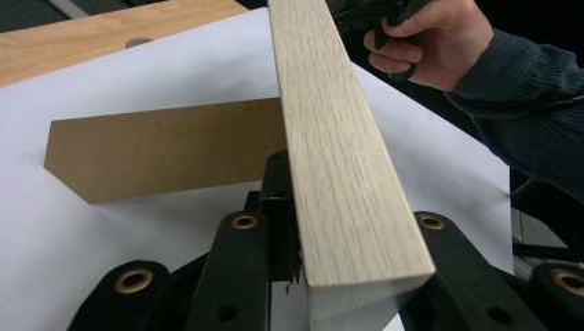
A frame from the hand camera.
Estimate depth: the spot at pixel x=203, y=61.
37.4 cm

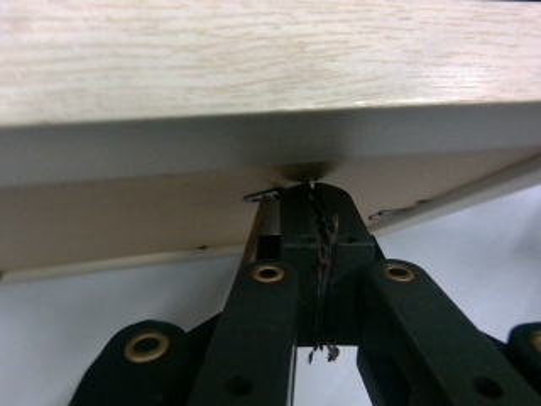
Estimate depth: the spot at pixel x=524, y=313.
24.0 cm

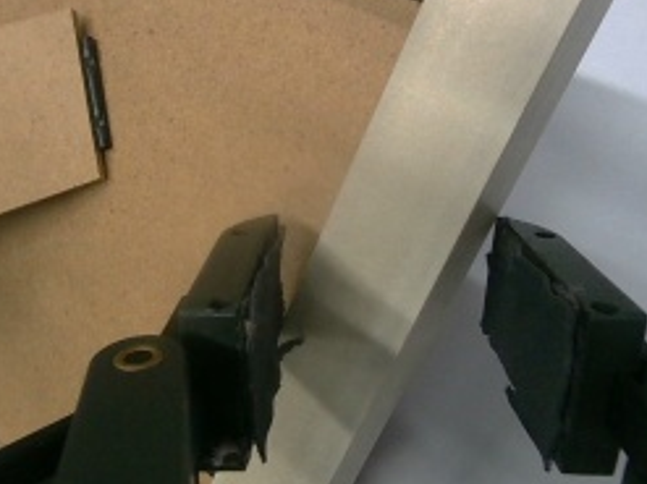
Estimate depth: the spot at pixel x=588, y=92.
19.1 cm

